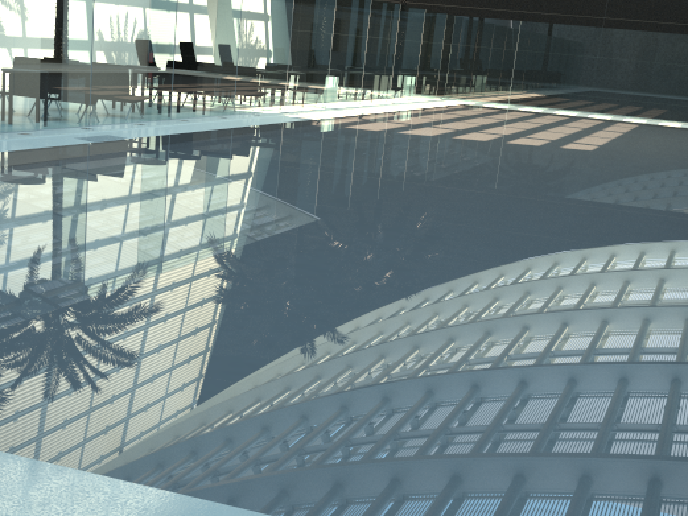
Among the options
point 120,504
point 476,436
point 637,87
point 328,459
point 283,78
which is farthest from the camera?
point 637,87

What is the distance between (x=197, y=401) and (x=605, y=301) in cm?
426

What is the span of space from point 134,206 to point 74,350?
16.7 ft

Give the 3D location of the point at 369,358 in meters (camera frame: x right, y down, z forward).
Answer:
(0.14, 0.56, 6.38)

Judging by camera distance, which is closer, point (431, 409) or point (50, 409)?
point (50, 409)

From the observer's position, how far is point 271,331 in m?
6.73

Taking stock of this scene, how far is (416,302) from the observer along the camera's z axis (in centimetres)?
794

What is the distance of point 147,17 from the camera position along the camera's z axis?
63.6ft

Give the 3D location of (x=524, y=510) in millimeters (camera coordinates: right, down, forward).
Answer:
(699, 969, 4400)

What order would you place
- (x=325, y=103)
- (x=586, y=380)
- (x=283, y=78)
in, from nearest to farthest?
(x=586, y=380) → (x=283, y=78) → (x=325, y=103)

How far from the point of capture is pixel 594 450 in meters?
5.21

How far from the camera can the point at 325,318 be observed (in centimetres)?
720

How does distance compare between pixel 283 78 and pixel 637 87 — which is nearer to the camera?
pixel 283 78

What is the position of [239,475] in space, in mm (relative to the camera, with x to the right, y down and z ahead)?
(-406, 848, 4424)

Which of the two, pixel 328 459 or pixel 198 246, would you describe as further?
pixel 198 246

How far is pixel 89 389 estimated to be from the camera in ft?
17.3

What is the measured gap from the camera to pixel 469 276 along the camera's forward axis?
910 centimetres

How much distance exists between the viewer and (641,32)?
38421 mm

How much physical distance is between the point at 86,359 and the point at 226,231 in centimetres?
432

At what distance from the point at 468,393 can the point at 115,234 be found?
436cm

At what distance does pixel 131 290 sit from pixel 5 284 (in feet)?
2.60

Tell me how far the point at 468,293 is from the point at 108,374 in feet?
11.6

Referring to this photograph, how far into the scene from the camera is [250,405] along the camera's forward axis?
531 cm
